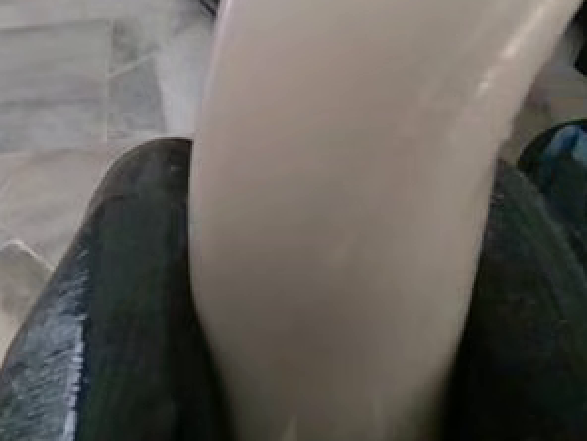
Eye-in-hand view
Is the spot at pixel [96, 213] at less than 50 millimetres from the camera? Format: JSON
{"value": false}

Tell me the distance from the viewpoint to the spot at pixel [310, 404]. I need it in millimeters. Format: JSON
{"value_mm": 62}

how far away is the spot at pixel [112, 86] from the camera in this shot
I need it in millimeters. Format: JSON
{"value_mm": 1145}

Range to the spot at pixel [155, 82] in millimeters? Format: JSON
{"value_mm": 1158}

